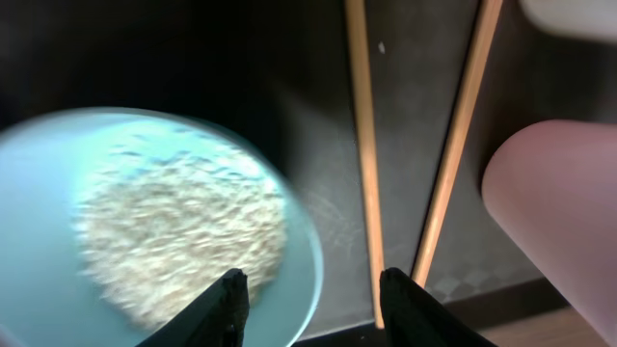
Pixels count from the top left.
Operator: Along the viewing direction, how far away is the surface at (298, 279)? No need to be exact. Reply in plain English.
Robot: Close to 136 mm.
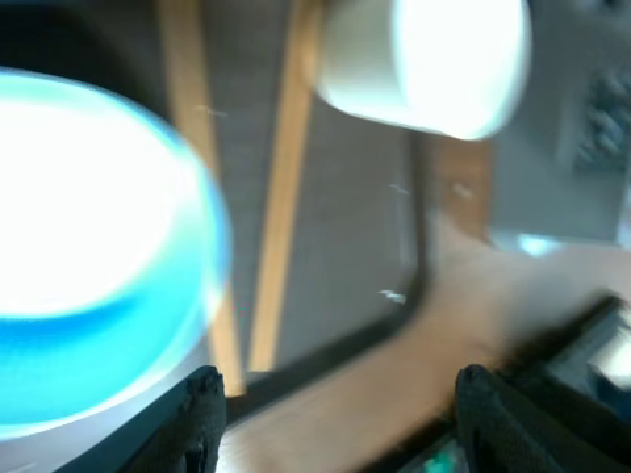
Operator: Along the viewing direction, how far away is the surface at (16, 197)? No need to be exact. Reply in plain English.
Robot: Close to 169 mm.
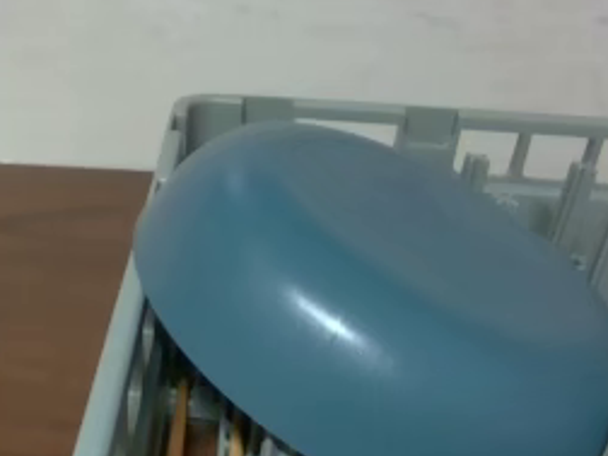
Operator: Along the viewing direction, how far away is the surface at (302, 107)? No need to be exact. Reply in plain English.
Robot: Close to 451 mm.
